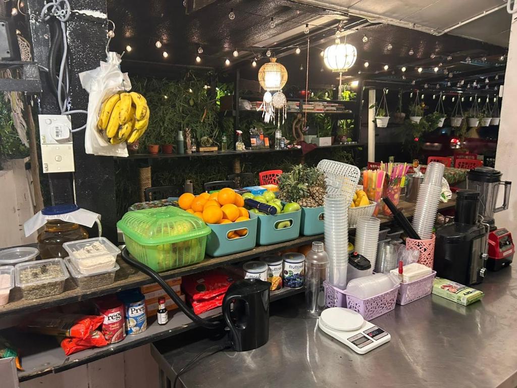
Question: Less than 10 feet from the camera: is that where the digital kitchen scale is?
Answer: Yes

Question: Tell me which of the black blender and the water bottle located at (x=316, y=279) is more distant from the lens. Reply in plain English.
Answer: The farther one is the black blender.

Question: the depth at the pink lattice basket located at (x=362, y=304)? Reply in plain English.
Answer: 5.1 feet, roughly.

Question: Is pixel (x=375, y=290) less than 4 feet out from the lens?
Answer: No

